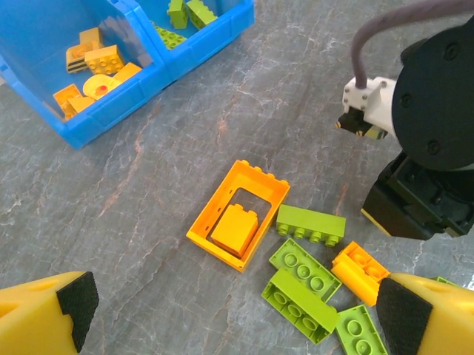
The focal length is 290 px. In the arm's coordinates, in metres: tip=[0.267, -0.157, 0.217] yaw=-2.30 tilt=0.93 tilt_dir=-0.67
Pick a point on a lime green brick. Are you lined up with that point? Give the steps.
Lime green brick: pixel (292, 258)
Spot straight below the gripper: (257, 313)
Offset right in the image ≈ 0.037 m
Offset up in the image ≈ 0.049 m
Image right, in the arm's axes = (cos(yaw), sin(yaw)) = (cos(-2.30), sin(-2.30)) = (-0.666, -0.746)
Image up, in the arm's axes = (-sin(yaw), cos(yaw)) = (0.746, -0.666)
Move = offset right × image right + offset up × image up = 0.037 × (-0.666, -0.746) + 0.049 × (0.746, -0.666) = (0.012, -0.060) m
Target = tip + move = (0.267, -0.157) + (0.012, -0.060) = (0.279, -0.217) m
Distance to move = √(0.012² + (-0.060)²) = 0.061 m
Lined up (within 0.02 m)? 0.061 ≥ 0.02, so no
